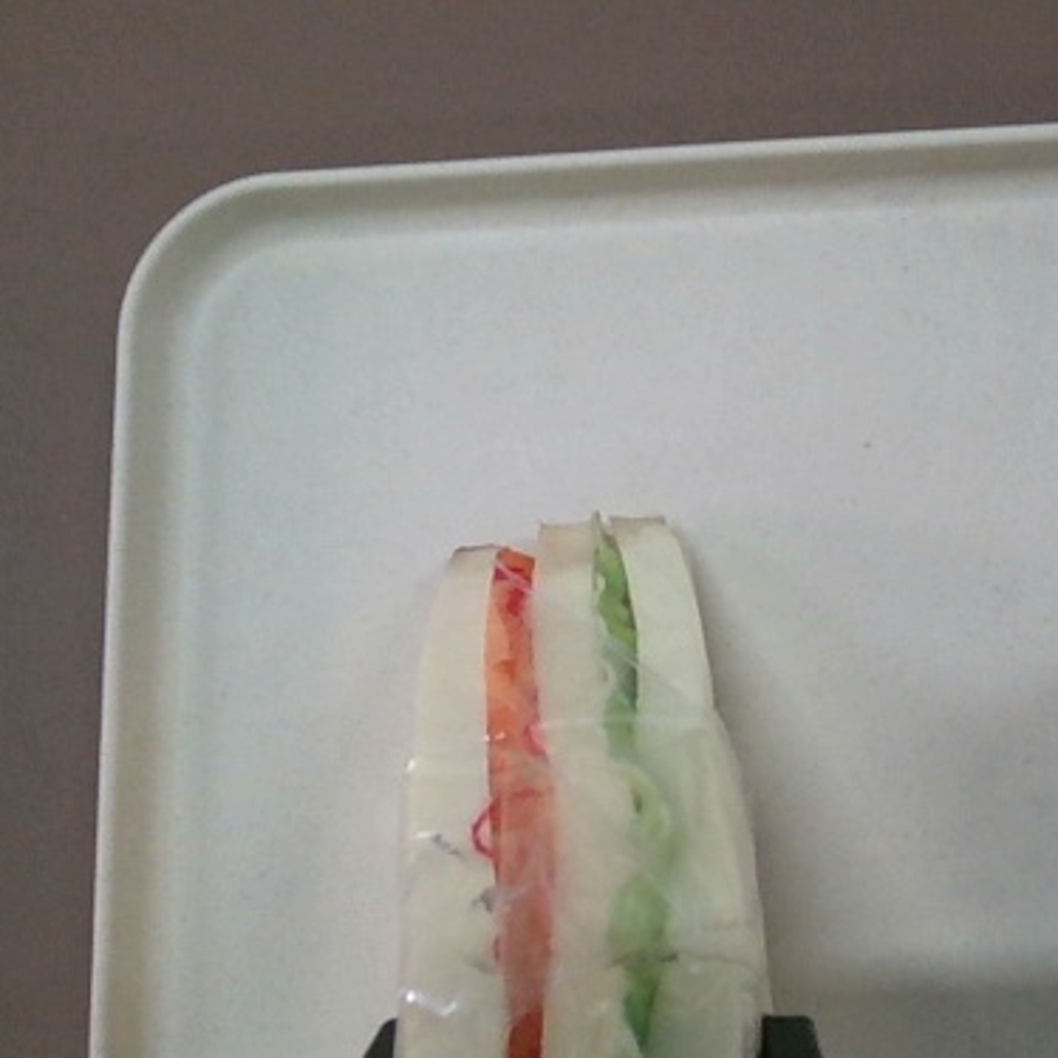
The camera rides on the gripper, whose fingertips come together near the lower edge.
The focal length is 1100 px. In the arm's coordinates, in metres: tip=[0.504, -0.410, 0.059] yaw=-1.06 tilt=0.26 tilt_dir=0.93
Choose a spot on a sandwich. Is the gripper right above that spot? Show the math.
Sandwich: pixel (575, 821)
Going straight down, the gripper lands at: (586, 1018)
Gap right in the image: about 0.001 m
Gap up in the image: about 0.030 m
Image right, in the arm's axes = (cos(yaw), sin(yaw)) = (cos(-1.06), sin(-1.06)) = (0.489, -0.872)
Image up, in the arm's axes = (-sin(yaw), cos(yaw)) = (0.872, 0.489)
Move = gap right * image right + gap up * image up = 0.001 * (0.489, -0.872) + 0.030 * (0.872, 0.489) = (0.027, 0.014) m
New position = tip + move = (0.504, -0.410) + (0.027, 0.014) = (0.531, -0.396) m
Length of the move = sqrt(0.027^2 + 0.014^2) = 0.030 m
Lined up (within 0.02 m)? 0.030 >= 0.02, so no
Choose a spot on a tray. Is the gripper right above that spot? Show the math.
Tray: pixel (1028, 456)
Going straight down, the gripper lands at: (586, 1018)
Gap right in the image: about 0.080 m
Gap up in the image: about 0.096 m
Image right, in the arm's axes = (cos(yaw), sin(yaw)) = (cos(-1.06), sin(-1.06)) = (0.489, -0.872)
Image up, in the arm's axes = (-sin(yaw), cos(yaw)) = (0.872, 0.489)
Move = gap right * image right + gap up * image up = 0.080 * (0.489, -0.872) + 0.096 * (0.872, 0.489) = (0.123, -0.023) m
New position = tip + move = (0.504, -0.410) + (0.123, -0.023) = (0.627, -0.433) m
Length of the move = sqrt(0.123^2 + (-0.023)^2) = 0.125 m
Lined up (within 0.02 m)? 0.125 >= 0.02, so no
